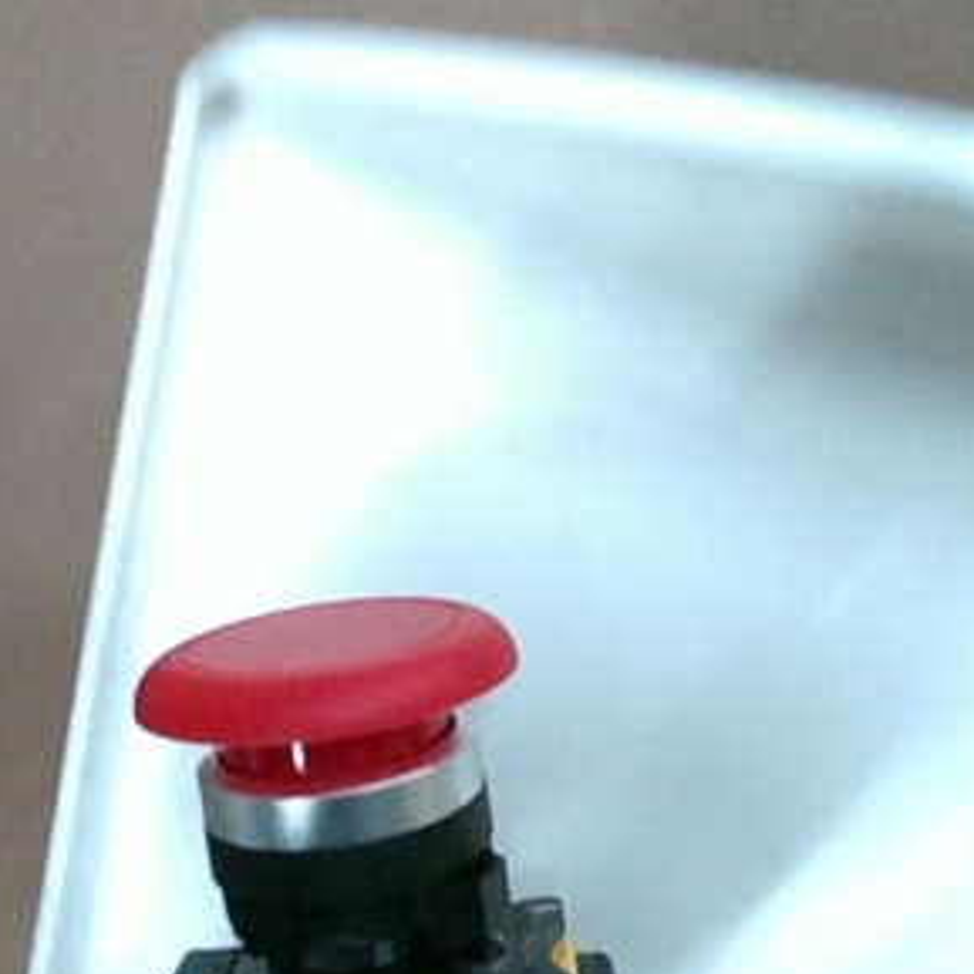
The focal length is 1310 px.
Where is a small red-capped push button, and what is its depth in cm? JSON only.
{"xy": [325, 695], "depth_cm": 12.8}
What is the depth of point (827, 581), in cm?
25.6
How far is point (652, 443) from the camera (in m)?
0.258
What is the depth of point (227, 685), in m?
0.130
